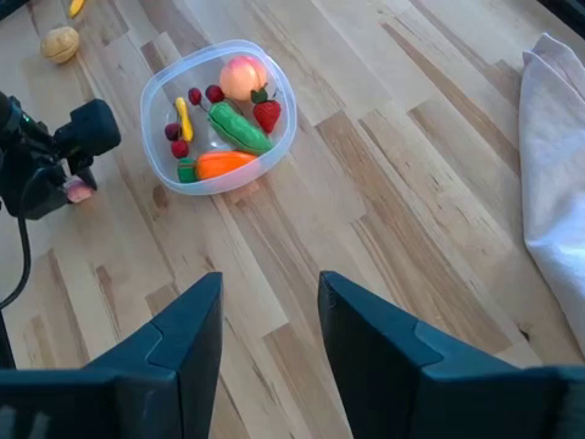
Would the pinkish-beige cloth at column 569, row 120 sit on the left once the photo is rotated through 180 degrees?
yes
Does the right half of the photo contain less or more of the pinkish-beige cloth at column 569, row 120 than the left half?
more
